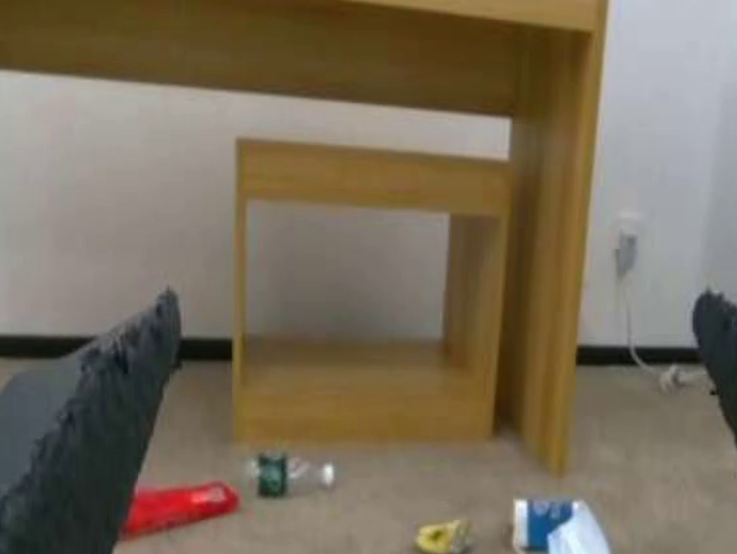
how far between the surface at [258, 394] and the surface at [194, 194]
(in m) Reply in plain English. The surface at [258, 394] and the surface at [194, 194] are 0.58 m apart.
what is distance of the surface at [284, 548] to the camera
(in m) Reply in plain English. Relative to the camera, the surface at [284, 548] sits at a depth of 0.99 m.
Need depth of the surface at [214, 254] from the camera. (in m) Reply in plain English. The range from the camera to the surface at [214, 254] is 1.73 m.
